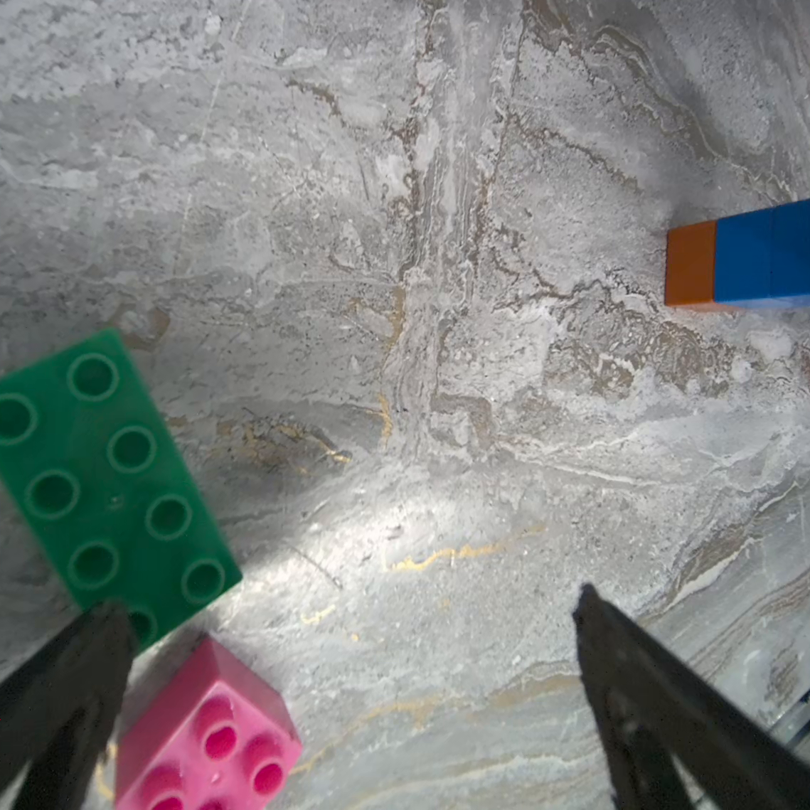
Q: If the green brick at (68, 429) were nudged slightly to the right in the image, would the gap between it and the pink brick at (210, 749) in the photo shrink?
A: yes
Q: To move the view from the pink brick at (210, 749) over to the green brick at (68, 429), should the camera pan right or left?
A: left
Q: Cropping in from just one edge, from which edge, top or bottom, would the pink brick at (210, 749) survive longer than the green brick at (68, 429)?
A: top
